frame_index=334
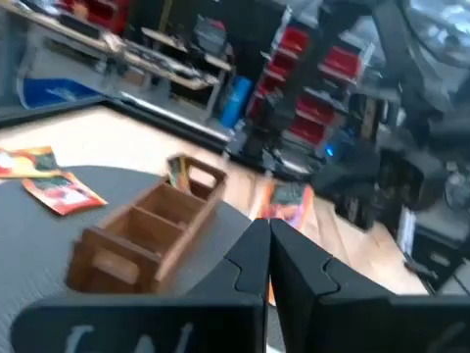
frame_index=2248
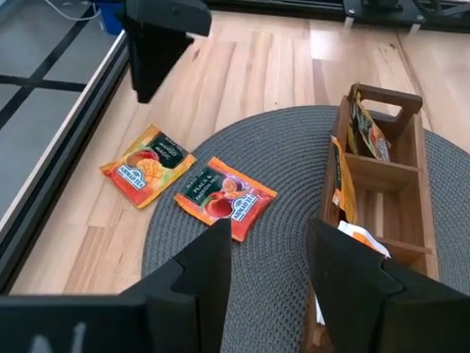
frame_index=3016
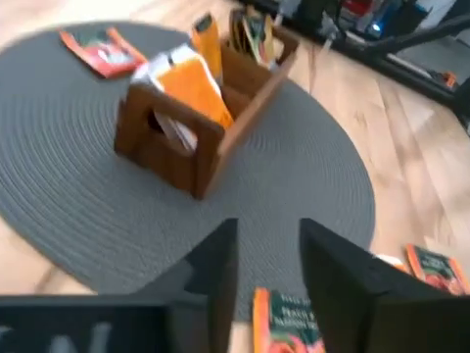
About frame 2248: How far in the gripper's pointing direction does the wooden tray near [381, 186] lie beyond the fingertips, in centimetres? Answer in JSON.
{"value_cm": 18.1}

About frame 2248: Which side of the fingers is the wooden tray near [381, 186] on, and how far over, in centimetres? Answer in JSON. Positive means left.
{"left_cm": -12.1}

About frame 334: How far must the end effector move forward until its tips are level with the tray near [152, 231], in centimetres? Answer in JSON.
{"value_cm": 20.2}

